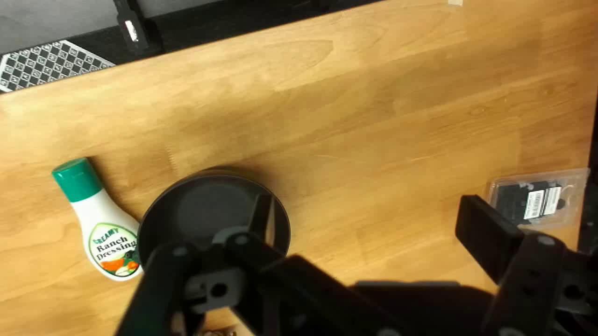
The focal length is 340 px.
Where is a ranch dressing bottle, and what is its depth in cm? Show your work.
Location: (109, 227)
Opposite edges: (78, 159), (129, 279)
Apparent span = sqrt((129 - 78)^2 + (279 - 159)^2) = 130 px
Real span ≈ 14.9 cm
Depth = focal length * real span / apparent span = 340 * 14.9 / 130 = 39.0 cm
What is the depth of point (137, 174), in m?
0.407
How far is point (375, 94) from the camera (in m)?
0.452
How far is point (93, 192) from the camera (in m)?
0.368
